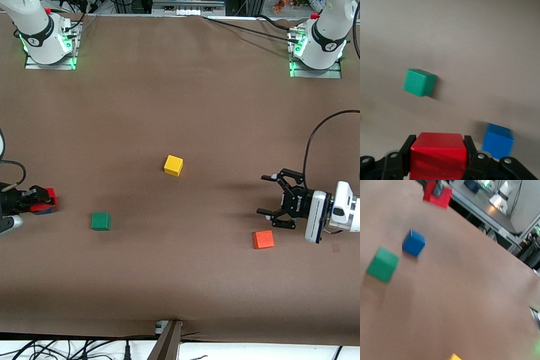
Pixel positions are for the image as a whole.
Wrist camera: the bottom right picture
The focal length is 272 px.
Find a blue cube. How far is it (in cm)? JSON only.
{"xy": [414, 243], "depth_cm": 77.3}
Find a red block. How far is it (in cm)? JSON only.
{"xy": [445, 199], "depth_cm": 73.2}
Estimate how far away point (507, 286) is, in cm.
115.0
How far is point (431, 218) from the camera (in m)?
1.168
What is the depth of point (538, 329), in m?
1.006
